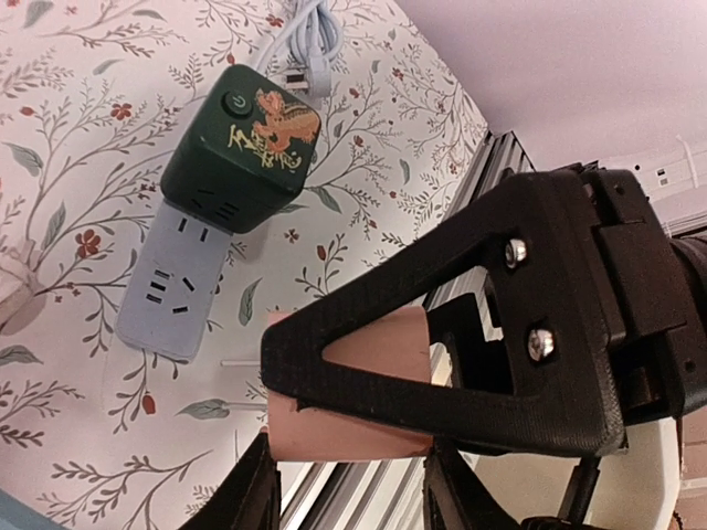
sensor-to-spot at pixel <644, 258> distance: 68 mm.
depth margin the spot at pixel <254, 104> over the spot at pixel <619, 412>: 99 mm.
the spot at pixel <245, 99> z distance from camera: 148 mm.
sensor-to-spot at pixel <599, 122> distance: 501 mm.
